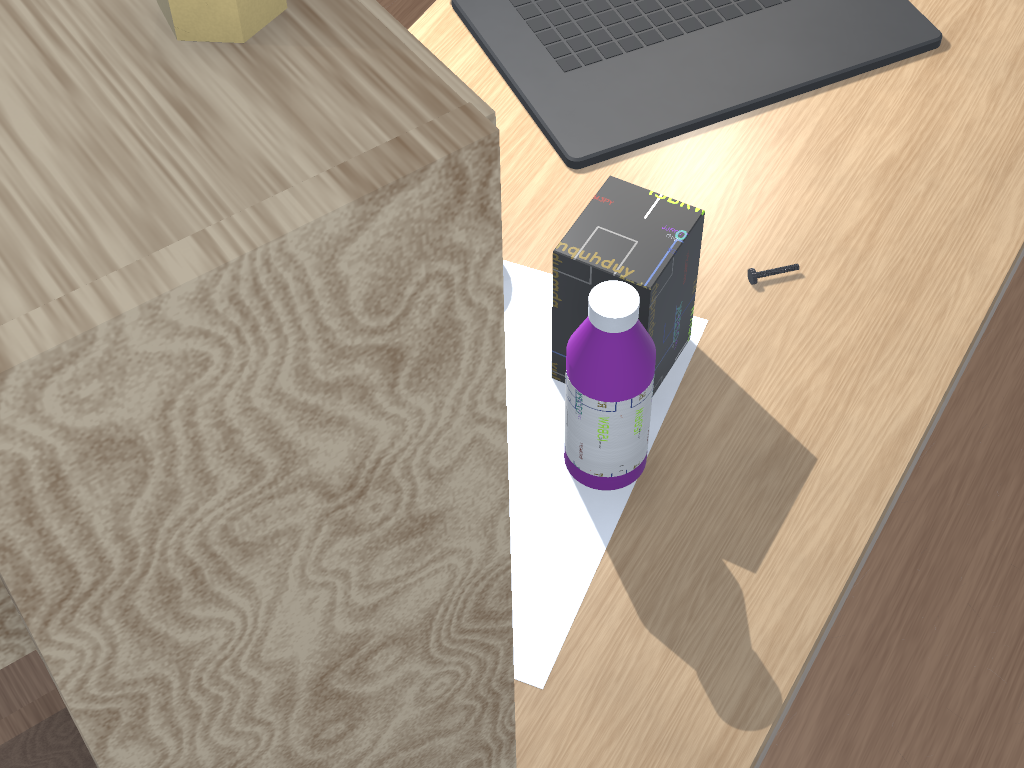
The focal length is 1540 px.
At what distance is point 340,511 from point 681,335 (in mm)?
619

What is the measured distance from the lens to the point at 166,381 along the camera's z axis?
0.383 m

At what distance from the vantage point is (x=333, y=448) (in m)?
0.444

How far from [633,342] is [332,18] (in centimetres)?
50.7

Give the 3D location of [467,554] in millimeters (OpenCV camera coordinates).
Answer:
(-15, 59, 533)

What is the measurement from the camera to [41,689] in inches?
23.53

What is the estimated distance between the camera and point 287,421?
16.65 inches

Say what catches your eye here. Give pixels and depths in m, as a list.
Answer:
- bottle (609,390): 0.924 m

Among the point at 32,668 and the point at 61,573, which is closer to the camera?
the point at 61,573

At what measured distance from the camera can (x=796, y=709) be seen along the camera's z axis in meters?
1.888

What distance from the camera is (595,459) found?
0.980m

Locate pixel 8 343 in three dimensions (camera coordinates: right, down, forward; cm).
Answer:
(-11.5, -0.9, 35.3)

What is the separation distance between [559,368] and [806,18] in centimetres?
43.8

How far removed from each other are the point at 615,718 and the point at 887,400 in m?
0.306

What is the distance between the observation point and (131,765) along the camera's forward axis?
491 mm

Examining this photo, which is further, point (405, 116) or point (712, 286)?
point (712, 286)

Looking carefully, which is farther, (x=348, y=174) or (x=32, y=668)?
(x=32, y=668)

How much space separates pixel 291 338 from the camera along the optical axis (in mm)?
401
